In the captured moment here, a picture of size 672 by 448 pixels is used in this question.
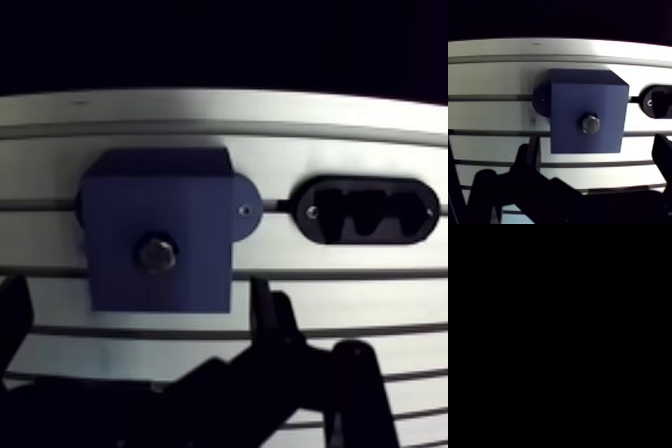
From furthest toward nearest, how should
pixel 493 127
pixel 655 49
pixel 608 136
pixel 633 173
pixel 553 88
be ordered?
pixel 633 173, pixel 493 127, pixel 655 49, pixel 608 136, pixel 553 88

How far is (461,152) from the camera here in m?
0.32

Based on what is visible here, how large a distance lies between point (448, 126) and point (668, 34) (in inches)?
12.58

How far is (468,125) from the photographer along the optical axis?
0.30 meters

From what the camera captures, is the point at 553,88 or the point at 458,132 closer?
the point at 553,88

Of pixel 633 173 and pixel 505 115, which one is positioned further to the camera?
pixel 633 173

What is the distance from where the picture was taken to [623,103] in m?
0.22

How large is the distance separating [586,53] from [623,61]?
0.160 feet

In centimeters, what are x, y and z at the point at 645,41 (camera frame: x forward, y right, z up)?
(26.9, 10.7, 8.8)

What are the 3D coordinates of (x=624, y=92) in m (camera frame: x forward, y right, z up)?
(0.218, 0.061, 0.019)

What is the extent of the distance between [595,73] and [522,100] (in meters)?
0.10

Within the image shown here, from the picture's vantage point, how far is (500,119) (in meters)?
0.30

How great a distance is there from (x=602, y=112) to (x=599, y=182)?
0.533 feet

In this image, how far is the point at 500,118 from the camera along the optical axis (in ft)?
0.98

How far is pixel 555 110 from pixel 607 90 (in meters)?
0.05

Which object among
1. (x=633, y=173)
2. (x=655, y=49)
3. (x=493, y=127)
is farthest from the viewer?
(x=633, y=173)

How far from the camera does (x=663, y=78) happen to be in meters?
0.29

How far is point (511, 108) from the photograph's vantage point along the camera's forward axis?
0.29m

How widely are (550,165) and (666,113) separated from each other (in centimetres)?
17.6

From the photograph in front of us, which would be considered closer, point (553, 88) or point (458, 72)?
point (553, 88)

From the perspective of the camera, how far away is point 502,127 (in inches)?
11.93

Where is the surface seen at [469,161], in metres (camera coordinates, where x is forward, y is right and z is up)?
(0.327, -0.136, -0.074)

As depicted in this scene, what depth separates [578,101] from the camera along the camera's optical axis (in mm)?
219
